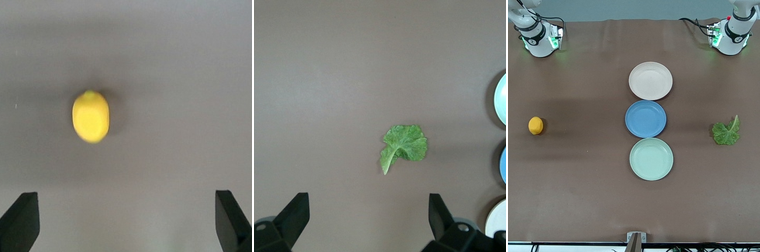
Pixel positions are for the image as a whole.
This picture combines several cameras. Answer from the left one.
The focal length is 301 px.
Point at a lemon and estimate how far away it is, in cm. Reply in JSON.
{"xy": [91, 116], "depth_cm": 48.7}
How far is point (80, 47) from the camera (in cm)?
51.3
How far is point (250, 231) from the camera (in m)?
0.11
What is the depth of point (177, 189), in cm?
59.8
